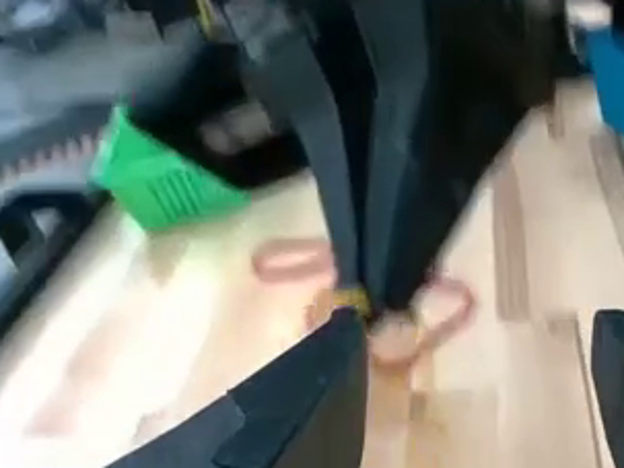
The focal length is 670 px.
**Under 20in from the camera, pixel (262, 147)?
(A) Yes
(B) No**
A

**Pixel (507, 190) is how far from the camera?
(A) 17.4in
(B) 32.6in
(C) 9.3in
(D) 5.0in**
A

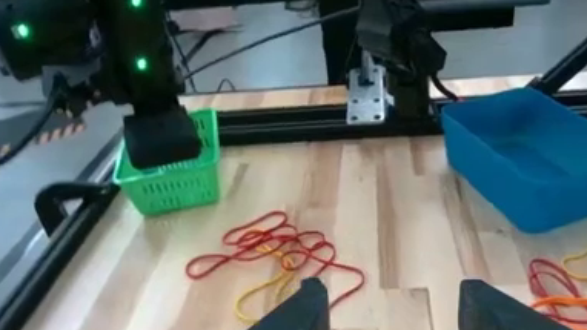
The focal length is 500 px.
**Under 33in from the camera, pixel (537, 100)?
(A) Yes
(B) No**
A

**Pixel (59, 146) is how far from the camera?
(A) 208.0in
(B) 107.8in**
B

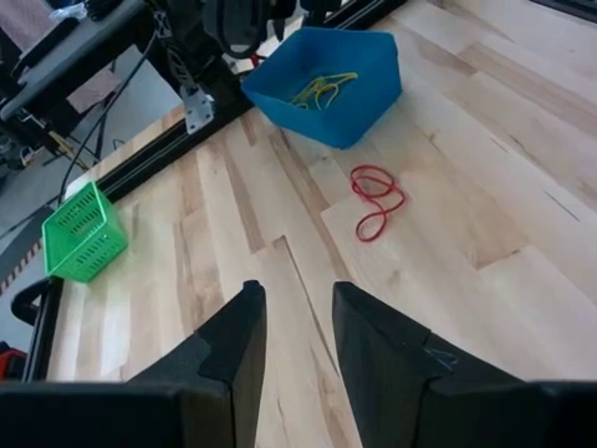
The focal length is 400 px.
**Under 50in from the camera, pixel (76, 208)?
(A) Yes
(B) No**
A

**Pixel (316, 244) is how far from the camera?
(A) 3.3in
(B) 16.0in
(C) 1.5in
(D) 7.3in**
B

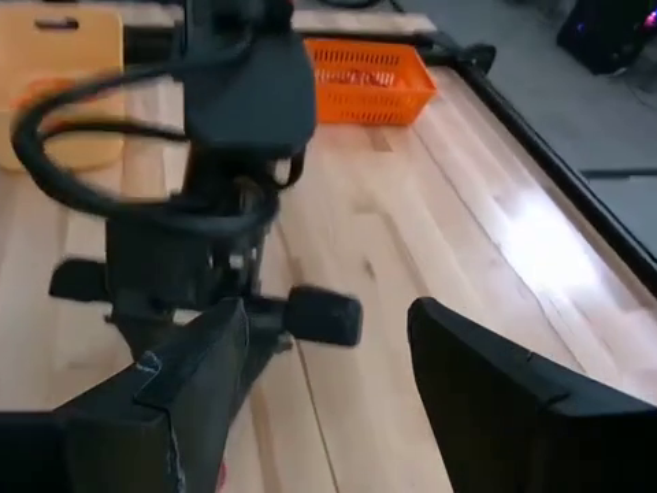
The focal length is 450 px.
**Under 6in from the camera, pixel (229, 375)?
(A) Yes
(B) No**
A

**Pixel (613, 185) is how far from the camera?
(A) 48.7in
(B) 82.6in**
B

